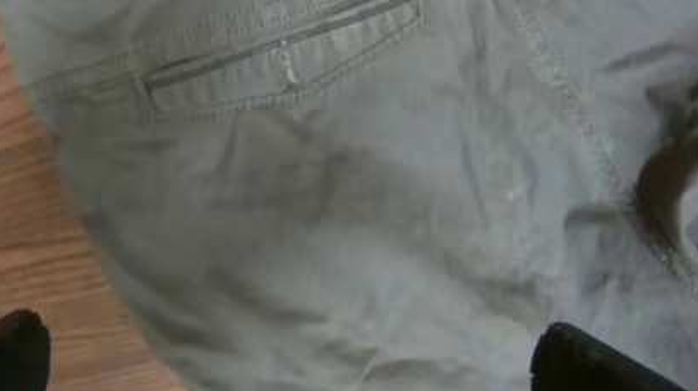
Do you know how far the fingertips are from the back pocket located at (280, 55)?
=> 19.3 cm
